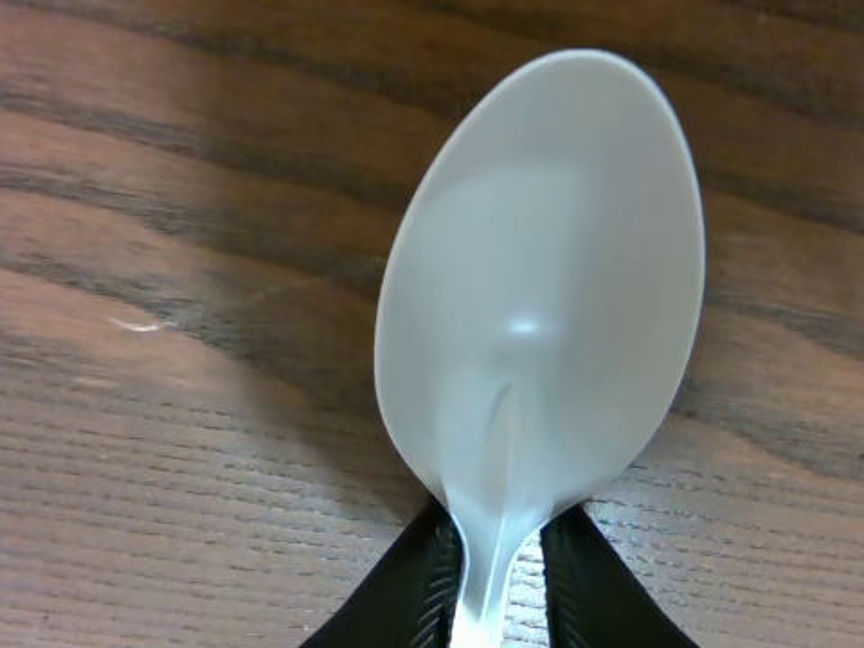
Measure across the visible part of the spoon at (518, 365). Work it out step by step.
Actual span ~ 6.8 cm
Endpoints: (461, 538), (621, 59)
Apparent span = sqrt((621 - 461)**2 + (538 - 59)**2) = 505 px
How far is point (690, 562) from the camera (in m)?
0.100
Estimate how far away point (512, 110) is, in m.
0.065
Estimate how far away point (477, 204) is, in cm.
6.6
